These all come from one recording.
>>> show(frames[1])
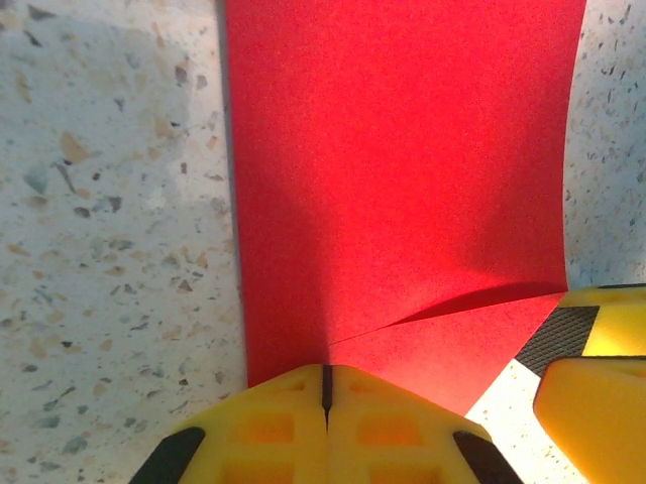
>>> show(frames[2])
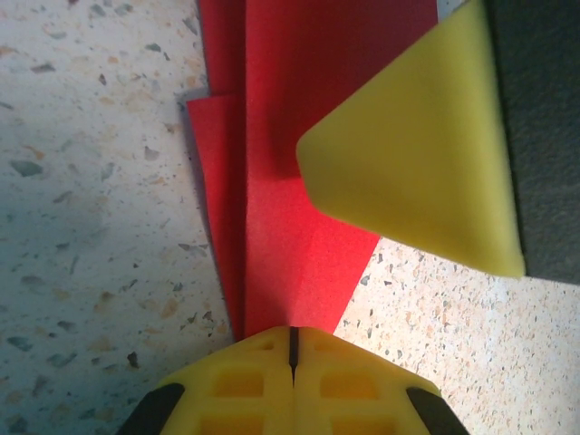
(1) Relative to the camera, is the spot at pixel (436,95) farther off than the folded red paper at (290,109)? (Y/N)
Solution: N.
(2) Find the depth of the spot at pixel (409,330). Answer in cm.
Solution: Somewhere near 13.2 cm.
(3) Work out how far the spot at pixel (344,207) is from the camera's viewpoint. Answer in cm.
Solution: It's roughly 6.3 cm from the lens.
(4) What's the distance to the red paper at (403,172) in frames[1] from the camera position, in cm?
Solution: I'd say 8.9 cm.
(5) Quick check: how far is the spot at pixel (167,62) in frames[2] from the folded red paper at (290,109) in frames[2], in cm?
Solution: It comes to 3.1 cm.
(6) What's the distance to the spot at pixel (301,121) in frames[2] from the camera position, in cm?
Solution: Roughly 9.3 cm.
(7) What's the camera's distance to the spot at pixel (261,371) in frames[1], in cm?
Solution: 8.5 cm, roughly.
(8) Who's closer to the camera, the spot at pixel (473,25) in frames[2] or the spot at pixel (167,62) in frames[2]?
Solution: The spot at pixel (473,25) in frames[2], I think.
